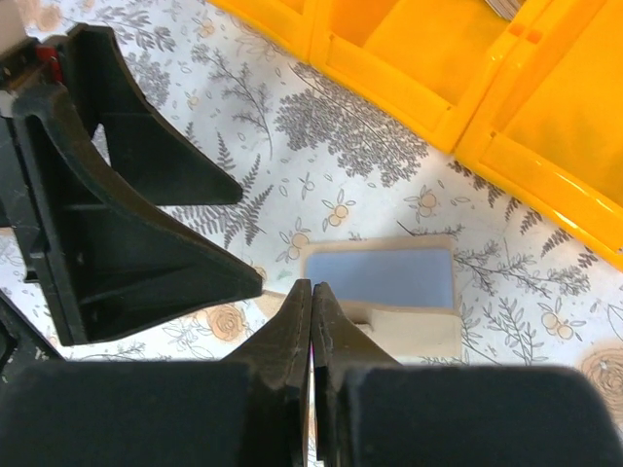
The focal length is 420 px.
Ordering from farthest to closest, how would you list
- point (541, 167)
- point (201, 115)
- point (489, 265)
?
1. point (201, 115)
2. point (489, 265)
3. point (541, 167)

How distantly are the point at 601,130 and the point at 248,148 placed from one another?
0.24 meters

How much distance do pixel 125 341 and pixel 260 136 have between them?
196 mm

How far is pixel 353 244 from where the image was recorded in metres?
0.29

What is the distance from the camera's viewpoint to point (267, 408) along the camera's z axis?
1.65 inches

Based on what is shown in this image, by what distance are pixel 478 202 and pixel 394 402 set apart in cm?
26.7

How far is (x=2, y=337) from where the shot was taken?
360 mm

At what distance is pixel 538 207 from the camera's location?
0.777 ft

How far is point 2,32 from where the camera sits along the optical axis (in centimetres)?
14.9

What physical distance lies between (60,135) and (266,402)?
0.394 feet

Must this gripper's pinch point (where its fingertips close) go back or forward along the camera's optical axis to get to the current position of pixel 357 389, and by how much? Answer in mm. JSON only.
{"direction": "back", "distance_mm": 117}

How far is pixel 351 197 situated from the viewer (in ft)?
0.99

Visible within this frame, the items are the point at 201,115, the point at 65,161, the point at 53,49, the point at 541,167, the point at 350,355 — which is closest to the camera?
the point at 350,355

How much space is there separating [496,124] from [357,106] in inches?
4.11

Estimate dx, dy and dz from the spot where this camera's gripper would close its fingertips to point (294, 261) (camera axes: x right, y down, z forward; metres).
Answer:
(-0.013, 0.000, 0.157)

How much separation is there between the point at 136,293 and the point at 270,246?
0.14 metres

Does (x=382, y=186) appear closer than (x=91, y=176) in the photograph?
No

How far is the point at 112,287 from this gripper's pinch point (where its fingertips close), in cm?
8.3

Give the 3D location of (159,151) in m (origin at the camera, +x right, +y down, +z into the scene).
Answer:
(-0.088, -0.048, 0.245)

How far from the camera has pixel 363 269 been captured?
0.29 m

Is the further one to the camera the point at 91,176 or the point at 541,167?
the point at 541,167

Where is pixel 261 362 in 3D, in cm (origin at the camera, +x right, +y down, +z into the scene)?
(-0.9, 2.4, 7.8)

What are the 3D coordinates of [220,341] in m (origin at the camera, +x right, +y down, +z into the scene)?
(-0.068, 0.080, 0.312)

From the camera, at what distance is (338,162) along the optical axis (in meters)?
0.31

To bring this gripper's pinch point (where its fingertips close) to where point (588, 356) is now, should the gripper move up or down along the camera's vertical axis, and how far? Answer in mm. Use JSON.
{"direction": "down", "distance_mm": 52}

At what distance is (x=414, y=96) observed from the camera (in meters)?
0.26

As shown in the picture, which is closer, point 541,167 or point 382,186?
point 541,167
